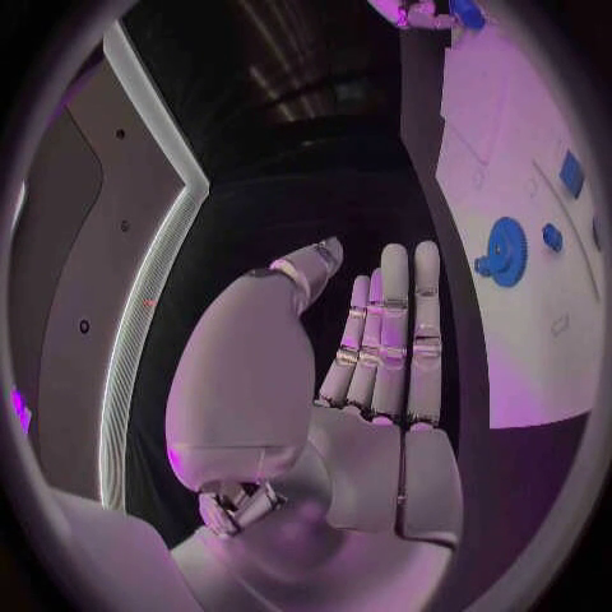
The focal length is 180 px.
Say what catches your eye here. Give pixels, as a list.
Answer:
- blue gear (505, 249)

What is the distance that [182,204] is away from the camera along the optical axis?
1114 millimetres

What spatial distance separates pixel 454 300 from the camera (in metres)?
0.268

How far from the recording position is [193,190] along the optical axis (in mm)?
1200
